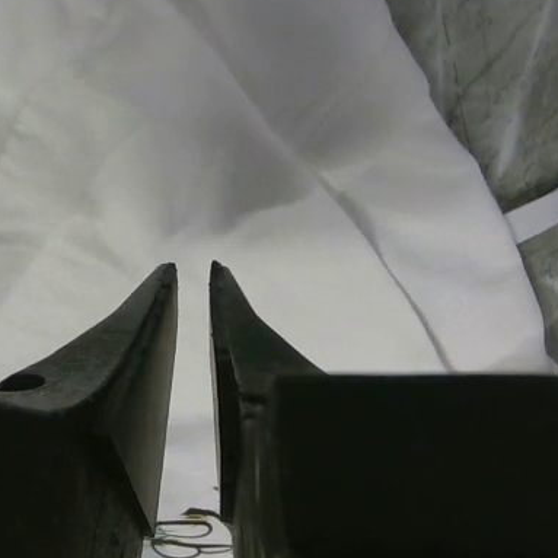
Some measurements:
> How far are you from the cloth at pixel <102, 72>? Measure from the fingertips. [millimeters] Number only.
56
